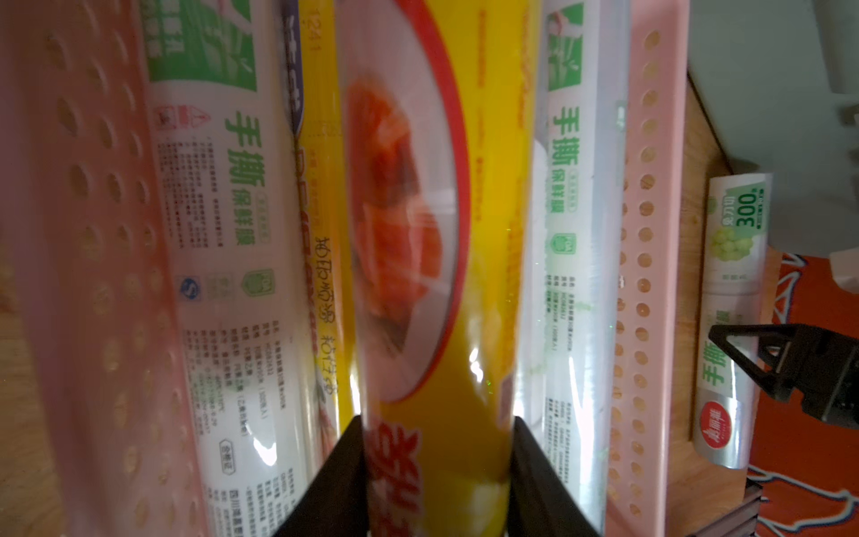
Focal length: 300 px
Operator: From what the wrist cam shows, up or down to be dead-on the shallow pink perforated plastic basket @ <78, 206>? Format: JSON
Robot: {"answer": "up"}
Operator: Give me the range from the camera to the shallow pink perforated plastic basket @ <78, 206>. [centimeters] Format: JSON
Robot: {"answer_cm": 8.1}
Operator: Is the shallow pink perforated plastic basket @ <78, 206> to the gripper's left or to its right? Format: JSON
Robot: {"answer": "left"}
